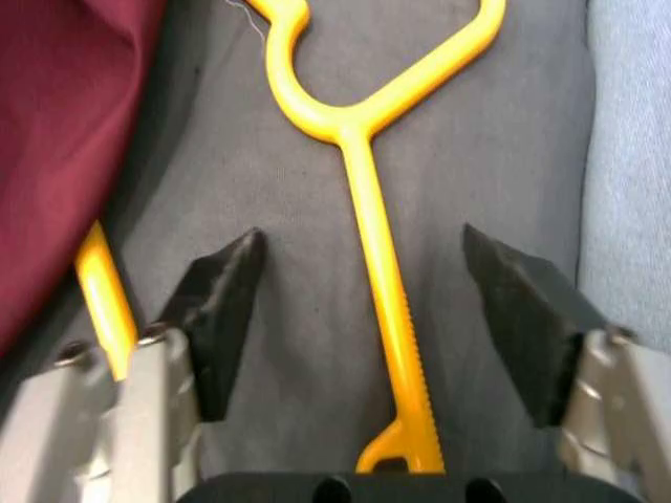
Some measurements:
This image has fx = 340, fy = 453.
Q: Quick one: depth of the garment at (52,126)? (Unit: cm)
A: The garment at (52,126) sits about 13.6 centimeters away.
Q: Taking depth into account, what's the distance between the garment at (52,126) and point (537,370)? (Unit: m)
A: approx 0.184 meters
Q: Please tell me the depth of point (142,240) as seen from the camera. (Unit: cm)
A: That's 14.0 centimeters.
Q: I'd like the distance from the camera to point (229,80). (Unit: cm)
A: Maybe 15.6 centimeters.
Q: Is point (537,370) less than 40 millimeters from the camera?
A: No
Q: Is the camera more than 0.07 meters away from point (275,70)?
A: Yes
